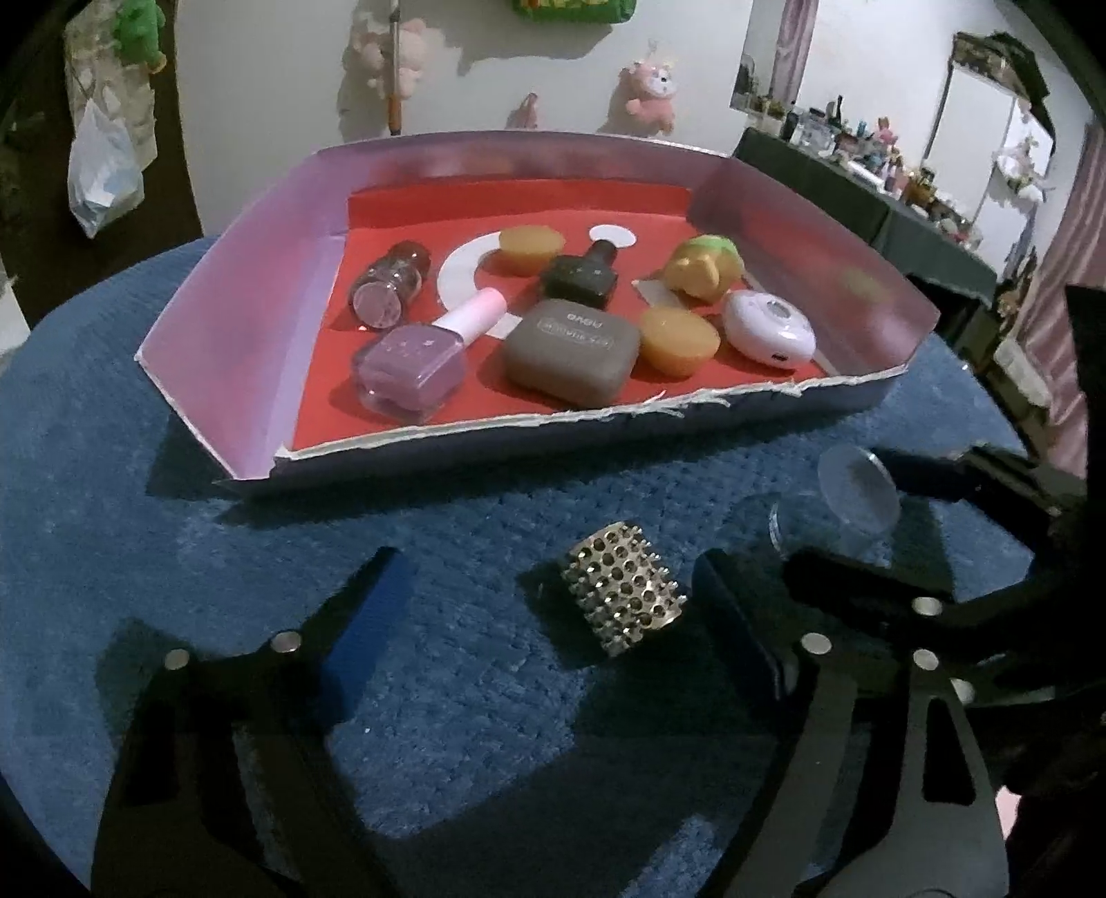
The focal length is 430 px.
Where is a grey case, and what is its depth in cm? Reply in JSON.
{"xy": [571, 358], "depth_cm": 15.2}
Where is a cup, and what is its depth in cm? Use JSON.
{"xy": [852, 503], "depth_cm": 10.8}
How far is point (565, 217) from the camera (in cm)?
27.4
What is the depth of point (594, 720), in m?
0.094
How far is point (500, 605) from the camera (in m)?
0.113
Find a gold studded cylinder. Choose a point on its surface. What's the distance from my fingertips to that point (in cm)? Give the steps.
Where the fingertips would meet: pixel (548, 552), depth ≈ 13.1 cm
Gold studded cylinder: pixel (624, 598), depth ≈ 10.0 cm
Forward = object depth − fingertip depth = 10.0 − 13.1 = -3.1 cm
Right of the fingertips ≈ 1.9 cm
Down from the fingertips ≈ 0.4 cm
Total distance = √(forward² + right² + down²) = √((-3.1)² + 1.9² + 0.4²) = 3.7 cm
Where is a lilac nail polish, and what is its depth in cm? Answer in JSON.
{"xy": [415, 360], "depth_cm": 13.9}
